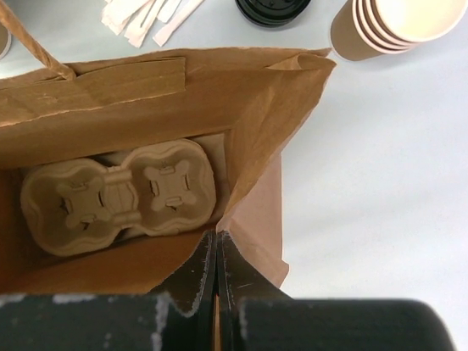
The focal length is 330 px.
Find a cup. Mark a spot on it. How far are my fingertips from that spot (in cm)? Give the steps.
Where the fingertips would meet: pixel (217, 236), depth ≈ 14.9 cm
Cup: pixel (416, 18), depth ≈ 29.2 cm
Forward = object depth − fingertip depth = 29.2 − 14.9 = 14.3 cm
Right of the fingertips ≈ 17.7 cm
Down from the fingertips ≈ -17.8 cm
Distance = √(forward² + right² + down²) = √(14.3² + 17.7² + (-17.8)²) = 28.9 cm
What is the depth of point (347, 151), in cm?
43.3
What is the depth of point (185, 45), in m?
0.395
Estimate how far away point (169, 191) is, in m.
0.357
